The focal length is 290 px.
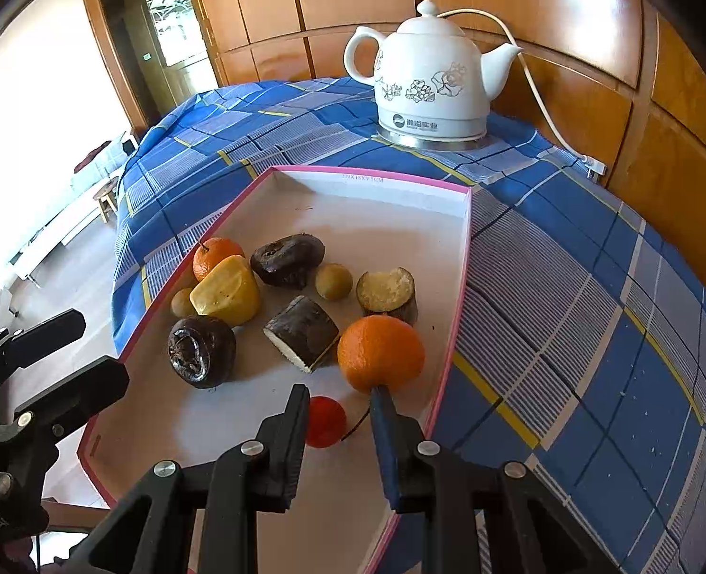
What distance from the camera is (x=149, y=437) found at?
13.8 centimetres

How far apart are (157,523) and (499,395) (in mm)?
168

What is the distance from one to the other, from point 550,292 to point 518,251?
0.138 ft

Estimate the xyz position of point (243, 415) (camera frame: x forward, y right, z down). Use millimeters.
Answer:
(147, -62, 73)

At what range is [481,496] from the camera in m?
0.059

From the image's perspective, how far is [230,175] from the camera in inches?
11.72

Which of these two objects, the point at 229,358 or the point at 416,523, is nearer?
the point at 416,523

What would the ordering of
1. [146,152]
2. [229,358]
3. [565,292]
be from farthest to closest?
[146,152]
[565,292]
[229,358]

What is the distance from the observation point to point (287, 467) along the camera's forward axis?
6.9 cm

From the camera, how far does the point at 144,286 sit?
8.79 inches

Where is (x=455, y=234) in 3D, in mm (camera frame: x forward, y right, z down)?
(215, 79, -41)

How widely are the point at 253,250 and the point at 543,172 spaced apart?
340 millimetres

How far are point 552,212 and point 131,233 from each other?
47.2 cm

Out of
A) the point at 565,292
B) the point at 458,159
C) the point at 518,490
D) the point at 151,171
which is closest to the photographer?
the point at 518,490

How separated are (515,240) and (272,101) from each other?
620mm

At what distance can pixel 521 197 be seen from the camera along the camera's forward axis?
24.8 cm

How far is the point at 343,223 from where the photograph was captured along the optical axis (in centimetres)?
23.8

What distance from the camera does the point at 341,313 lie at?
0.183 m

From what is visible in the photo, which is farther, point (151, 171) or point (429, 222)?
point (151, 171)

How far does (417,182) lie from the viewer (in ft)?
0.737

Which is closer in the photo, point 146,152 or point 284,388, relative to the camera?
point 284,388

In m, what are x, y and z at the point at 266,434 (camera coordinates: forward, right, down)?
(0.081, -0.027, 0.046)

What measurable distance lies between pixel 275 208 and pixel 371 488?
9.44 inches
